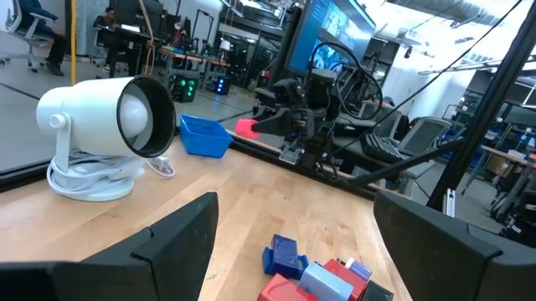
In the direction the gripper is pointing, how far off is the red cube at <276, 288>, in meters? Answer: approximately 0.130 meters
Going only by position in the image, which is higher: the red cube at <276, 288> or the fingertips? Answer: the fingertips
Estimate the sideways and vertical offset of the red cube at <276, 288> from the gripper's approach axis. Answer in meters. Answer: left 0.003 meters; down 0.183 meters
